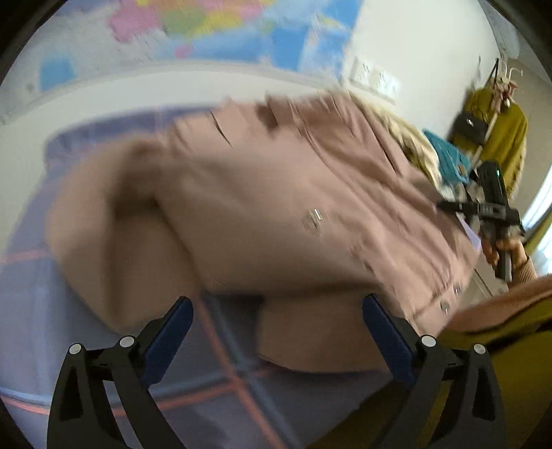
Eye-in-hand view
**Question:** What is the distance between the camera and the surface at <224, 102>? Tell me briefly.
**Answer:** The distance from the camera to the surface at <224, 102> is 34.2cm.

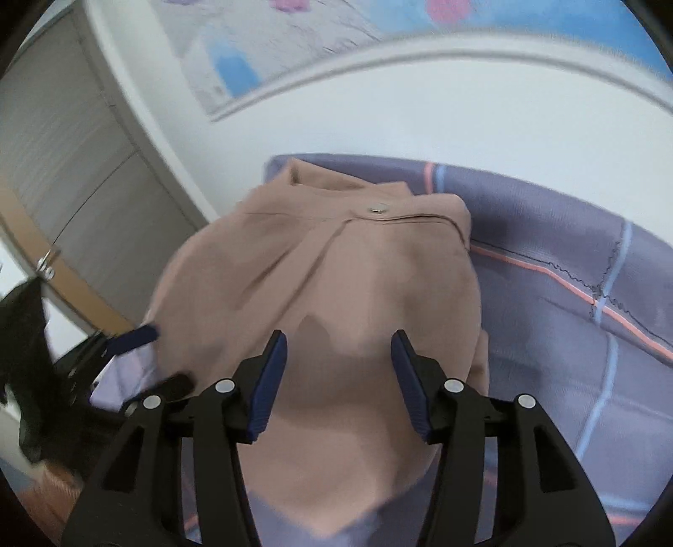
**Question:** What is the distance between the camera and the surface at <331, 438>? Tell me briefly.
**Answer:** The distance from the camera to the surface at <331, 438> is 9.9cm.

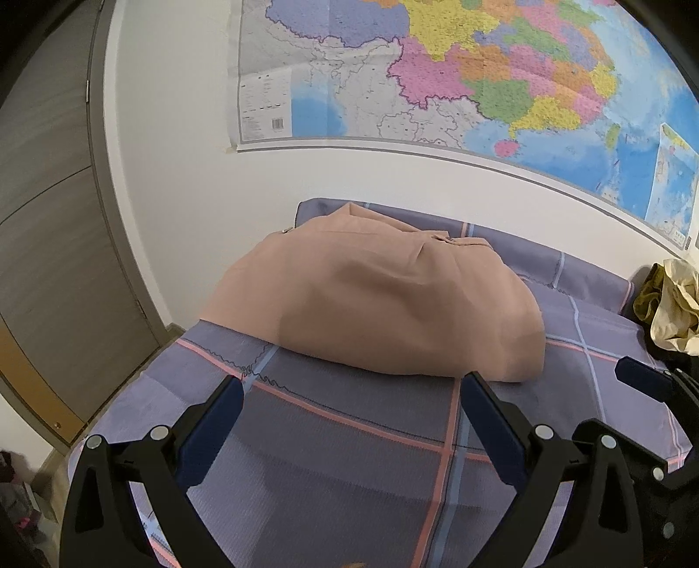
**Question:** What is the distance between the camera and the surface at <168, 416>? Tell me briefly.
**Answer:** The distance from the camera to the surface at <168, 416> is 16.3cm.

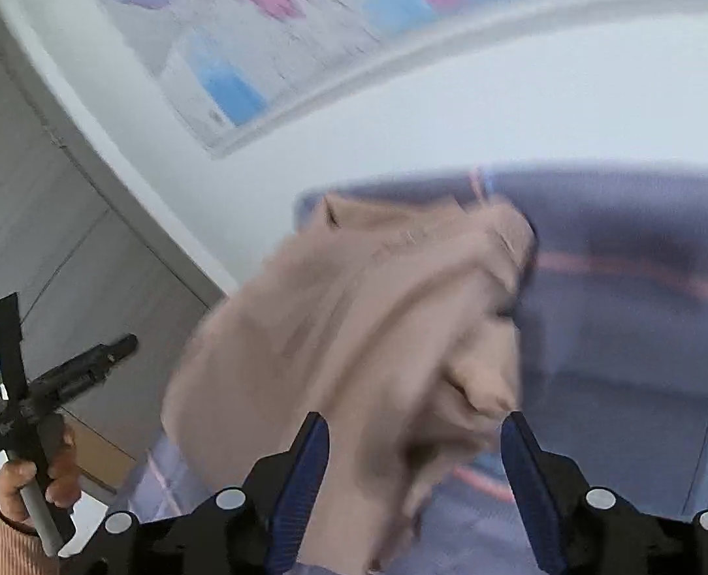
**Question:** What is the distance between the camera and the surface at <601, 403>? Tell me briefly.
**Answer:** The distance from the camera to the surface at <601, 403> is 14.6cm.

